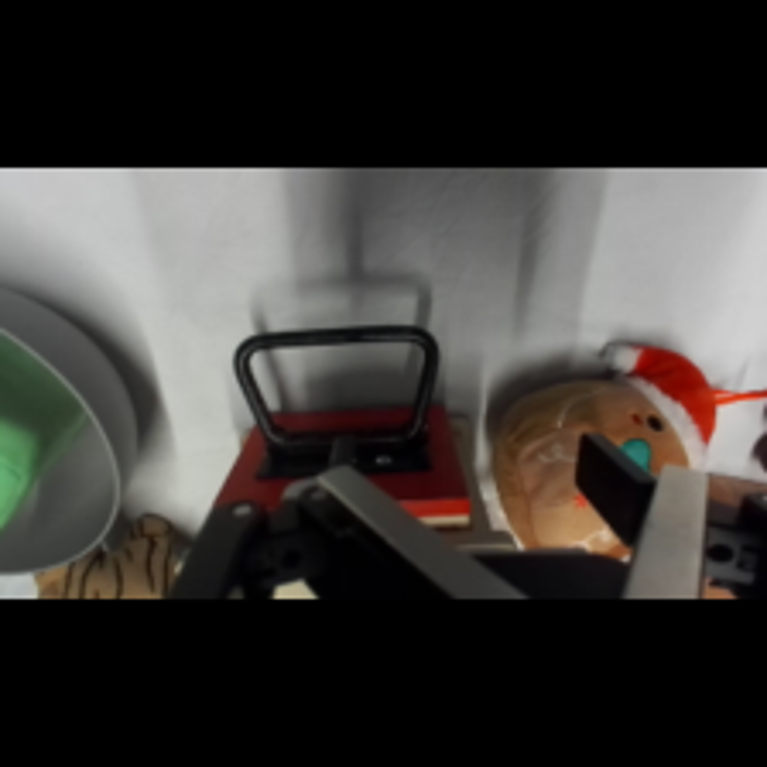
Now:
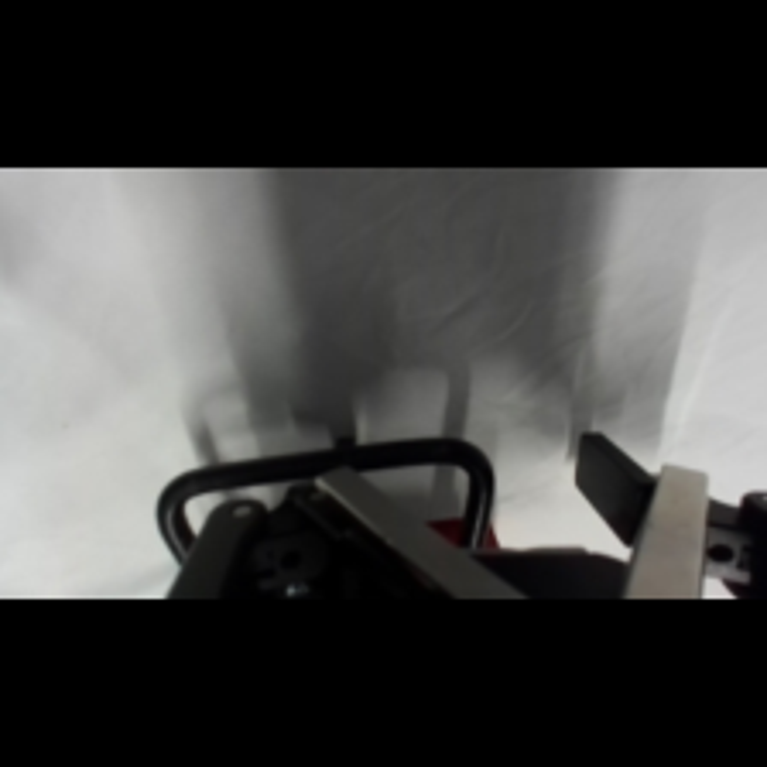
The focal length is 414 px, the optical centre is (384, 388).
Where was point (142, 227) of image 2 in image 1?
out of view
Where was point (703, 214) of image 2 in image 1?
out of view
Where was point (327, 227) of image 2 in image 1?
out of view
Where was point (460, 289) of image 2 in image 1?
out of view
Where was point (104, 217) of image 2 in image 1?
out of view
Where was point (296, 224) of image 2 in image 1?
out of view
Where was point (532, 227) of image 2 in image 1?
out of view
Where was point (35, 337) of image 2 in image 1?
out of view
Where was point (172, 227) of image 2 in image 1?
out of view
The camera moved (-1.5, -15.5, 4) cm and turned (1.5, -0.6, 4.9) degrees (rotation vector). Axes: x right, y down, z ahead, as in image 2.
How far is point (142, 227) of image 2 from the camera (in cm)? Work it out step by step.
Match in image 1: out of view, so can't triangulate
Depth ~ 12.1 cm
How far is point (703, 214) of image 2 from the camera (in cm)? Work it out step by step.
Match in image 1: out of view, so can't triangulate
Depth ~ 12.8 cm
